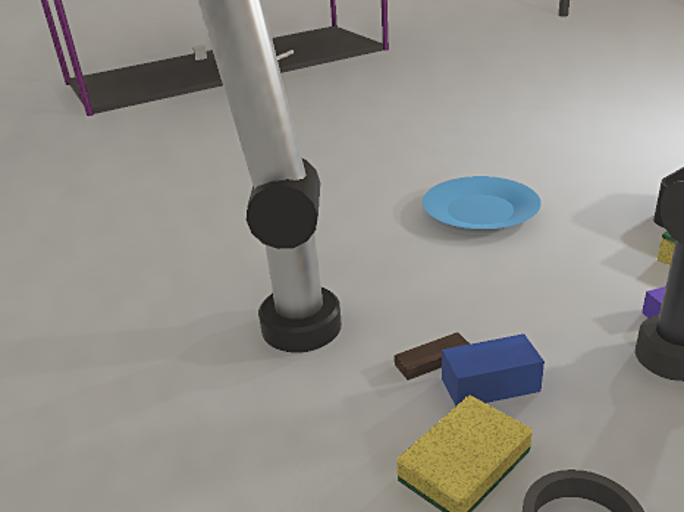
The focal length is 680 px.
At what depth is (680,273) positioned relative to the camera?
0.63 meters

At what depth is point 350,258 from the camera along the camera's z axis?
36.04 inches

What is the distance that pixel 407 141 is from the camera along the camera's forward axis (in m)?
1.25

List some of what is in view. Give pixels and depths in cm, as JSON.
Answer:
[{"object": "plate", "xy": [482, 203], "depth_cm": 101.7}, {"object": "block", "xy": [426, 355], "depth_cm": 70.9}]

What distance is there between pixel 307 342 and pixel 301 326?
0.066 feet

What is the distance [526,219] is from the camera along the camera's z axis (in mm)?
937

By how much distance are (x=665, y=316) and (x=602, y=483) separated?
0.20m

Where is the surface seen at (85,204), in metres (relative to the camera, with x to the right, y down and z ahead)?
(-0.423, -0.084, 1.124)

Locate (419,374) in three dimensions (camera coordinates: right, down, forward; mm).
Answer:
(80, 124, 702)

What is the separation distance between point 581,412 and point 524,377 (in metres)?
0.06

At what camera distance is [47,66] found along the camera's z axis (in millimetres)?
1916

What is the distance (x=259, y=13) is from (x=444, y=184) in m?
0.52

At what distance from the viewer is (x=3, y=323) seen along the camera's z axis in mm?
844

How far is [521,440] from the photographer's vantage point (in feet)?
1.92

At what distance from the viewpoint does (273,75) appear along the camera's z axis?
2.039ft
